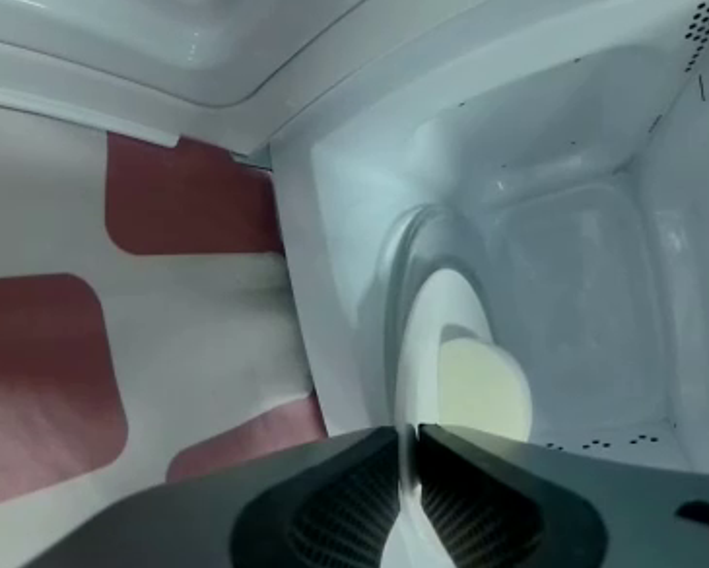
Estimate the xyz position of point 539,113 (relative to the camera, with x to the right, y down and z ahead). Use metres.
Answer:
(0.113, -0.109, 0.146)

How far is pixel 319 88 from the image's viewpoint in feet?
0.306

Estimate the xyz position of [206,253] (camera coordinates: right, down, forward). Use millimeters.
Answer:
(-65, -13, 126)

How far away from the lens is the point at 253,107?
0.100m

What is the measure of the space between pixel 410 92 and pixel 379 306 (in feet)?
0.296

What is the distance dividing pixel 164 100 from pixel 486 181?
251mm

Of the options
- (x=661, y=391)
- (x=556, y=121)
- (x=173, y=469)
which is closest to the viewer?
(x=173, y=469)

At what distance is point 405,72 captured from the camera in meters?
0.086

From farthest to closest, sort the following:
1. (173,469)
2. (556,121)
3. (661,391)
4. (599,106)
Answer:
(661,391), (556,121), (599,106), (173,469)

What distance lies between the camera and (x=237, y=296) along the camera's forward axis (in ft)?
0.438

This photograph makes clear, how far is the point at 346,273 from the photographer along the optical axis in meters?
0.123

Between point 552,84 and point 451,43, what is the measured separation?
0.297 ft

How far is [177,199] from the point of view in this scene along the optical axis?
0.118 metres

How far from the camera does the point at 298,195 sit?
4.97 inches

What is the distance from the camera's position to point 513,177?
247 millimetres

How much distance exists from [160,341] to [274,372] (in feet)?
0.178

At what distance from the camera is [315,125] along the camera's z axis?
0.111 meters

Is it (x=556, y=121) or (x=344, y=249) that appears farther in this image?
(x=556, y=121)

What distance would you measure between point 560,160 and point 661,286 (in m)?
0.165

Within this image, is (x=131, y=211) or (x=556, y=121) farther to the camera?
(x=556, y=121)

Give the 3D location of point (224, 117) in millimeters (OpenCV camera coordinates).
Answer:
(-52, -63, 102)

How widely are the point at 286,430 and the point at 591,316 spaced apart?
0.305 metres

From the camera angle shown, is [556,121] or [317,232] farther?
[556,121]
